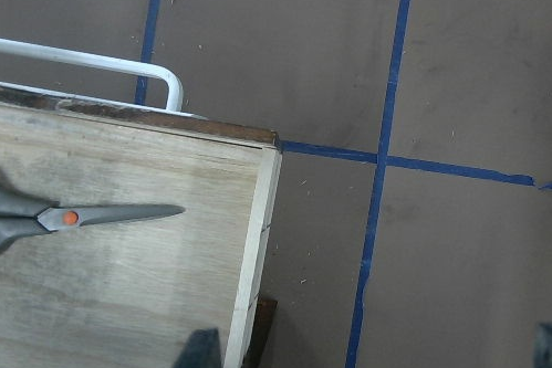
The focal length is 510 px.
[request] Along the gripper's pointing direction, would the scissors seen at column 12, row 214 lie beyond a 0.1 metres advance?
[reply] yes
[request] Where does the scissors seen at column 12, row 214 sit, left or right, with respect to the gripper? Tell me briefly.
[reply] Left.
